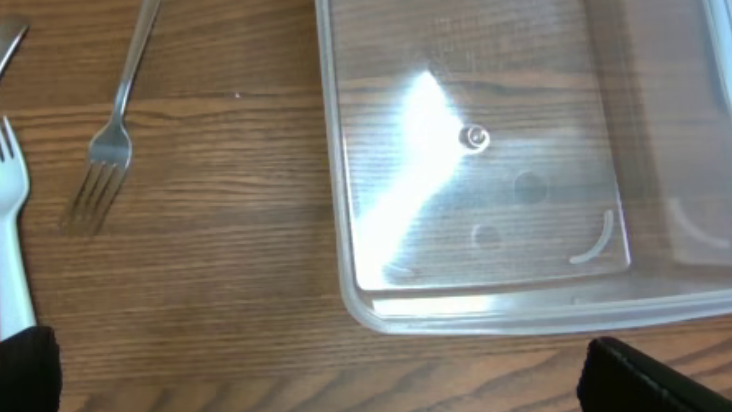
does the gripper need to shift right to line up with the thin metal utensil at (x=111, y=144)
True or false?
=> False
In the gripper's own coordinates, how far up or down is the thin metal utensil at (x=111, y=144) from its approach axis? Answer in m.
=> 0.052 meters down
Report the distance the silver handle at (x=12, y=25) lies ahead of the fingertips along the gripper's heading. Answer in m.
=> About 0.253 meters
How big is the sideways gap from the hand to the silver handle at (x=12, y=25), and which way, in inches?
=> 7.3 inches to the left
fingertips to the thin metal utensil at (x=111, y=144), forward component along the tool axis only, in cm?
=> About 21.0 centimeters
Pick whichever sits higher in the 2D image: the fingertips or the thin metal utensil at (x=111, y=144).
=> The thin metal utensil at (x=111, y=144)
